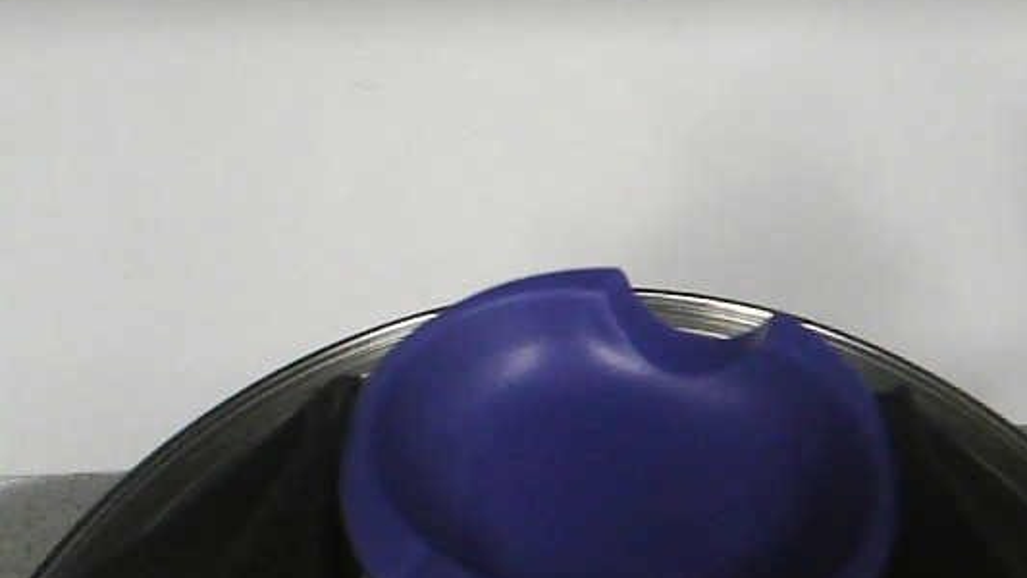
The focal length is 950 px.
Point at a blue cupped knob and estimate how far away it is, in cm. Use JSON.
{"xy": [592, 488], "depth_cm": 10.7}
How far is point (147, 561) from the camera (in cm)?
7.2
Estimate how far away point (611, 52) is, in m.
0.395
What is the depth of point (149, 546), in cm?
7.4
